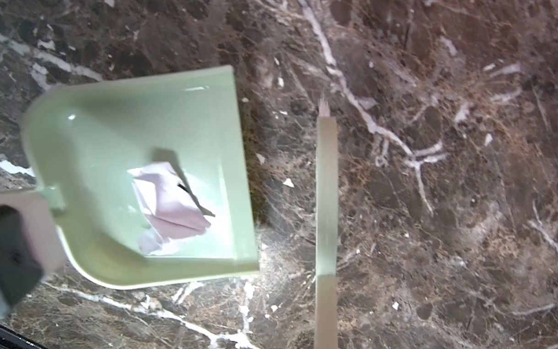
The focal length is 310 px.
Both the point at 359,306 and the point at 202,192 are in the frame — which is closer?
the point at 202,192

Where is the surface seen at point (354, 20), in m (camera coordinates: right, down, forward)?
(0.054, -0.099, 0.226)

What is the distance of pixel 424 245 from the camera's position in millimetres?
253

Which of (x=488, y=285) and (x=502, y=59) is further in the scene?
(x=488, y=285)

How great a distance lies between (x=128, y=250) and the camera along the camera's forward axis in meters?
0.243

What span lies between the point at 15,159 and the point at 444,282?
36.2 centimetres

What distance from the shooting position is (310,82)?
23.6 centimetres

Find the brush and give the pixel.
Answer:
[326,203]

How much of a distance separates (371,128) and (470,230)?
12.3cm

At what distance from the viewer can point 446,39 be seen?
22.3 cm

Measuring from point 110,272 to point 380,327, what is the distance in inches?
9.07

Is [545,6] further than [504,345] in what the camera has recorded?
No

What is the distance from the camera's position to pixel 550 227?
9.47 inches

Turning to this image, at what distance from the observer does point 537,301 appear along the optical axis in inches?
10.01

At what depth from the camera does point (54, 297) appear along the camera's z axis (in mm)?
288

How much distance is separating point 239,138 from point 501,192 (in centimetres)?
21.9

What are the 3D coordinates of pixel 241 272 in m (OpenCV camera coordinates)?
(-0.028, 0.072, 0.238)

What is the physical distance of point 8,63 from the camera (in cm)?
25.1
